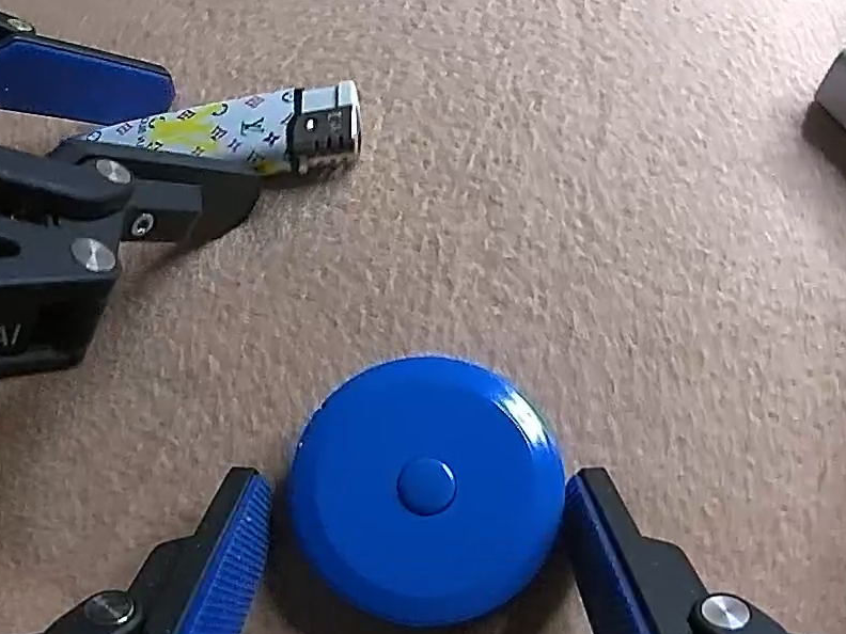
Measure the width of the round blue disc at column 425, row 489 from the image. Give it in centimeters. 4.8 centimeters
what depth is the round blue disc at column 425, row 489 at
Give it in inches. 4.3 inches
